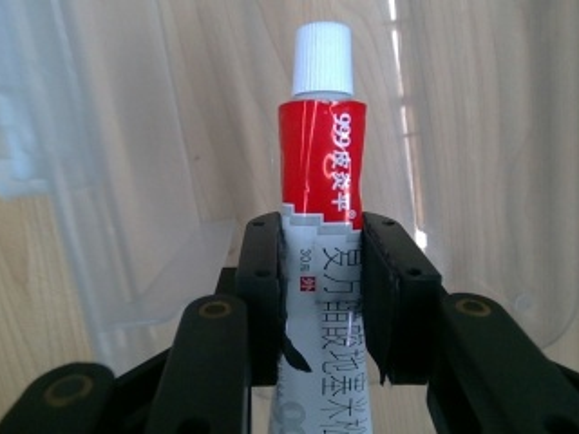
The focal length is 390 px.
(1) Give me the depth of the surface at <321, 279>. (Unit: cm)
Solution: about 9.4 centimeters
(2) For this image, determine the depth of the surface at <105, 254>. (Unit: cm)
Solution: about 17.1 centimeters
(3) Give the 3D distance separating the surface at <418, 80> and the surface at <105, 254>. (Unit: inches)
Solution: about 6.1 inches
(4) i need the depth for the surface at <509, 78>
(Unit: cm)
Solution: about 17.0 centimeters
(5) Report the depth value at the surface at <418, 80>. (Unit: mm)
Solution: about 167 millimeters
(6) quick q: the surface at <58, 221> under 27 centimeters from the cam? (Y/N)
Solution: Y
